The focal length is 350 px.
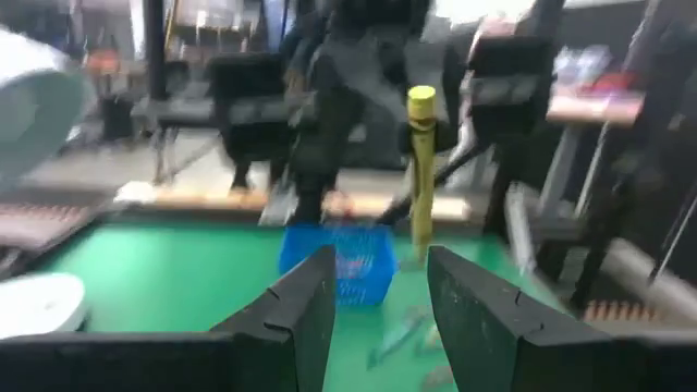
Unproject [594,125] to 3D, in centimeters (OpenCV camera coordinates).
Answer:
(147.2, -44.6, 212.3)

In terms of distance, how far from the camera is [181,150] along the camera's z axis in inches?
141.76

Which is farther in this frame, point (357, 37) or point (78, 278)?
point (78, 278)

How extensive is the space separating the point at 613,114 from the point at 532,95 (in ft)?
6.698

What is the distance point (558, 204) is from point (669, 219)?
0.678 m

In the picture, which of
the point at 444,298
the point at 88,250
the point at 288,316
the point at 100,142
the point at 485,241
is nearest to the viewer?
the point at 288,316

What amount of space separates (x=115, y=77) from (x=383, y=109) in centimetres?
458.3

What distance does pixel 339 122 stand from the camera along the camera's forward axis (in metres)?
0.181

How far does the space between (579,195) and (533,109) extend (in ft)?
8.637

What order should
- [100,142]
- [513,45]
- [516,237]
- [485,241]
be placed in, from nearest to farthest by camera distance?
[513,45]
[516,237]
[485,241]
[100,142]

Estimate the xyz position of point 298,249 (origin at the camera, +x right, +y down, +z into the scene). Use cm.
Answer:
(-8.0, 7.7, 53.7)

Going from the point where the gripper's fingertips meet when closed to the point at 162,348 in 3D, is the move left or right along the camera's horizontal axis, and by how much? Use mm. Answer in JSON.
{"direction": "left", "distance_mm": 29}

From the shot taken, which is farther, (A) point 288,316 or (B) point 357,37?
(B) point 357,37

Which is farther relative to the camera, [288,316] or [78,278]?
[78,278]

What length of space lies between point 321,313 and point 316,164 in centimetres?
50.7

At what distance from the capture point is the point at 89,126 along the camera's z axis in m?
3.525

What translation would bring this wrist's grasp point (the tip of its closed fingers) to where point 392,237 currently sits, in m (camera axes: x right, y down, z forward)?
(0.064, 0.051, 0.534)

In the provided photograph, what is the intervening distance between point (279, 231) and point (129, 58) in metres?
4.269

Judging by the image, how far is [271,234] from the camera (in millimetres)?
620

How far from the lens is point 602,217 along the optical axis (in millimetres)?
699

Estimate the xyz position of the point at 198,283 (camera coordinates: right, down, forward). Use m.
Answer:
(-0.207, 0.115, 0.477)

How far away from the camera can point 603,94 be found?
195.1 cm

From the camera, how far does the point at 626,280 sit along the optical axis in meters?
2.075

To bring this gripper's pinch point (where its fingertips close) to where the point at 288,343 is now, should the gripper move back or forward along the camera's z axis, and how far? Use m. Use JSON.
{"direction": "back", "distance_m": 0.055}

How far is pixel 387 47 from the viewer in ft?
0.606

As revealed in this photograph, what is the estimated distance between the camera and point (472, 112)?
0.208 m

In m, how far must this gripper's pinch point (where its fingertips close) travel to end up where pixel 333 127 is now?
0.094
